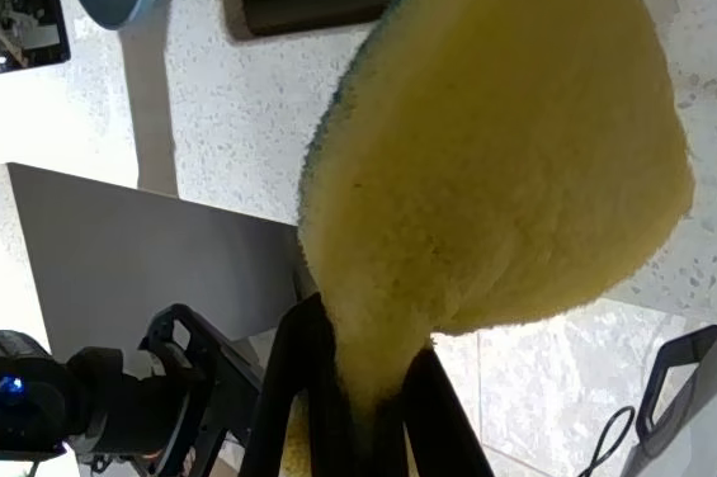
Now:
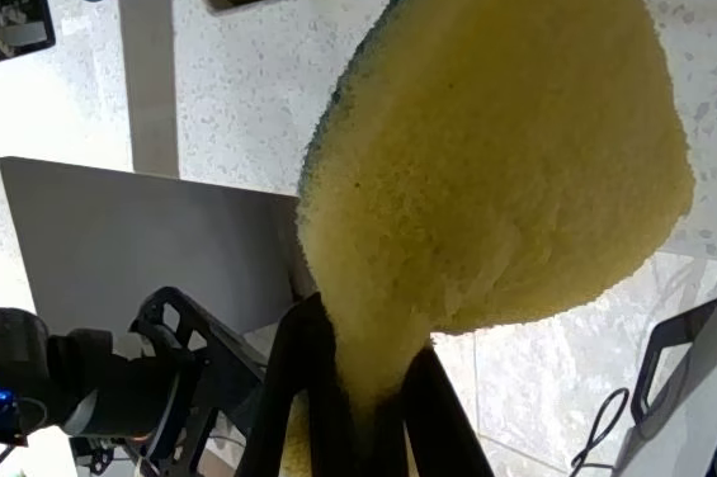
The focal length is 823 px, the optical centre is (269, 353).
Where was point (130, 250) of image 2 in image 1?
[137, 256]
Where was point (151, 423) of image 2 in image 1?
[160, 441]
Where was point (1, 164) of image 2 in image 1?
[10, 169]
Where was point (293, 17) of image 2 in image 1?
[315, 54]
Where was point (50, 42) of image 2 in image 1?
[63, 50]
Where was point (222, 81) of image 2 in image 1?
[240, 111]
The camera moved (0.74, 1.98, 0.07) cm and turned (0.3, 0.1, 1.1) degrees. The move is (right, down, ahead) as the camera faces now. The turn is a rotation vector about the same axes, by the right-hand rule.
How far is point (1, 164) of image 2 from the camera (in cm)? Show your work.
In image 1: (10, 169)
Lens distortion: small
With the camera's turn undone = (10, 169) rotated by (-0.3, -0.1, -1.1) degrees = (5, 178)
Parallax in y = 178 − 164 = 14 px
Pixels from centre = 178 − 353 = -175 px
Depth = (focal length × move down − pixels from centre × move ahead) ÷ parallax = (823 × 1.98 − (-175) × 0.07) ÷ 14 = (1629.54 − (-12.25)) ÷ 14 = 1641.79 ÷ 14 = 117.3 cm
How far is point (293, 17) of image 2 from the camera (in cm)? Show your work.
In image 1: (315, 54)
Lens distortion: small
With the camera's turn undone = (315, 54) rotated by (-0.3, -0.1, -1.1) degrees = (308, 58)
Parallax in y = 58 − 17 = 41 px
Pixels from centre = 58 − 353 = -295 px
Depth = (focal length × move down − pixels from centre × move ahead) ÷ parallax = (823 × 1.98 − (-295) × 0.07) ÷ 41 = (1629.54 − (-20.65)) ÷ 41 = 1650.19 ÷ 41 = 40.2 cm
